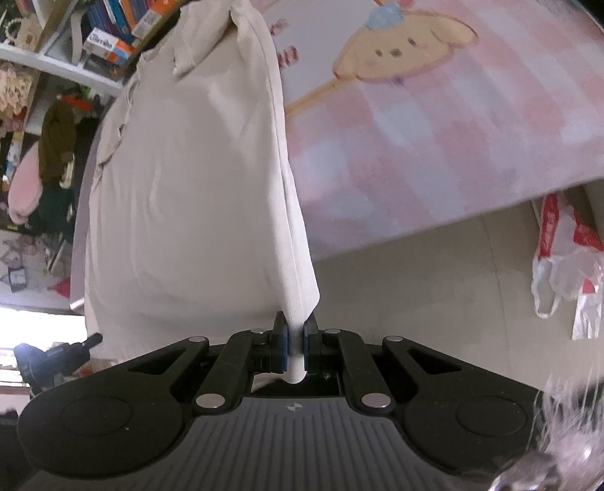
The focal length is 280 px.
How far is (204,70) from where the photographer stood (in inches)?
11.32

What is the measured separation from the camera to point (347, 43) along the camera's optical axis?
17.5 centimetres

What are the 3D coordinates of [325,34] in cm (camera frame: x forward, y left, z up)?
(18.9, -2.9, 18.7)

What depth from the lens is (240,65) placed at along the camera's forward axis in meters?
0.24

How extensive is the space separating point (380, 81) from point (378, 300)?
97.0 cm

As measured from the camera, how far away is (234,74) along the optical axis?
9.56 inches

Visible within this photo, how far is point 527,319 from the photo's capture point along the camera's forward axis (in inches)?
27.60

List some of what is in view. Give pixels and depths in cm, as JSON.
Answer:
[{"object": "pink cloth", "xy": [433, 132], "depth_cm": 14.6}]

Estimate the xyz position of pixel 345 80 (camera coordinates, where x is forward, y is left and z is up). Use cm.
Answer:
(17.2, -3.8, 12.2)

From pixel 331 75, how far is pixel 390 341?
18.7cm

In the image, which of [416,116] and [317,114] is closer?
[416,116]

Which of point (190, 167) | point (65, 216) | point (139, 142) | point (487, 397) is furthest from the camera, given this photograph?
point (65, 216)

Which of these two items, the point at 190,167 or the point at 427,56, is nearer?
the point at 427,56

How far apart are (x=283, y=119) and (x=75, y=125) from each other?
2.781 feet

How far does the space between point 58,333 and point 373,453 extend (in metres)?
3.47

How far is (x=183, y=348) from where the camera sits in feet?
0.27

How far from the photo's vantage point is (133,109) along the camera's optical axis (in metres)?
0.45

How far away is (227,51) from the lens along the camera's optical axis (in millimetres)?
265
